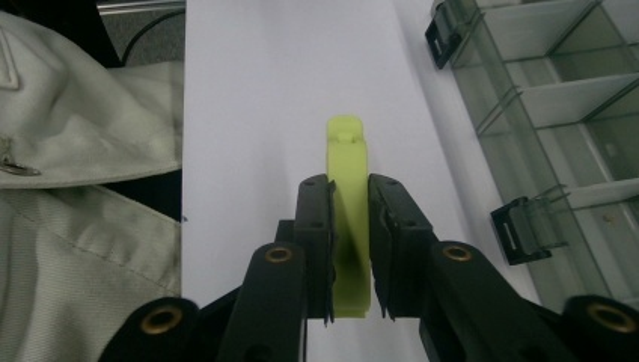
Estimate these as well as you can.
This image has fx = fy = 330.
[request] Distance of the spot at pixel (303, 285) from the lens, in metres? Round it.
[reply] approximately 0.06 m
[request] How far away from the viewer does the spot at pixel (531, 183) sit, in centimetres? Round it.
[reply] approximately 14 cm
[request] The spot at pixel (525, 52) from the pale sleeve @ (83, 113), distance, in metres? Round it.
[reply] approximately 0.27 m
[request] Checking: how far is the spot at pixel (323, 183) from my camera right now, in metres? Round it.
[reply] approximately 0.09 m
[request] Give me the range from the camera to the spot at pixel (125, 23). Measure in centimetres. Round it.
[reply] approximately 109 cm
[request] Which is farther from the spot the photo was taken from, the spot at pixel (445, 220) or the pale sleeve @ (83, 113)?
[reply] the pale sleeve @ (83, 113)
